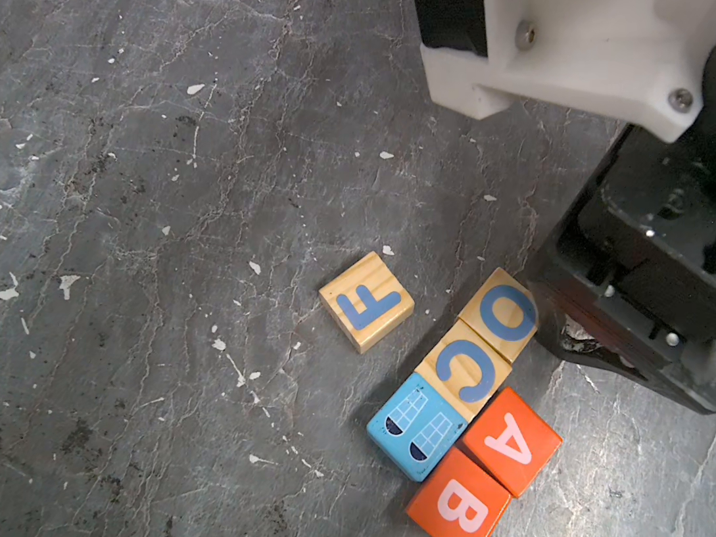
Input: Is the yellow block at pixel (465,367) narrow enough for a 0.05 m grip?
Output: Yes
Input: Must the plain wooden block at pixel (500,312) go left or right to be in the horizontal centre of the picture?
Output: Left
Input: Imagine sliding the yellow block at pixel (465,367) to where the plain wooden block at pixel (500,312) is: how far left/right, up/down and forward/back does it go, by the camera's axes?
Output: Right: 0.016 m, up: 0.022 m, forward: 0.008 m
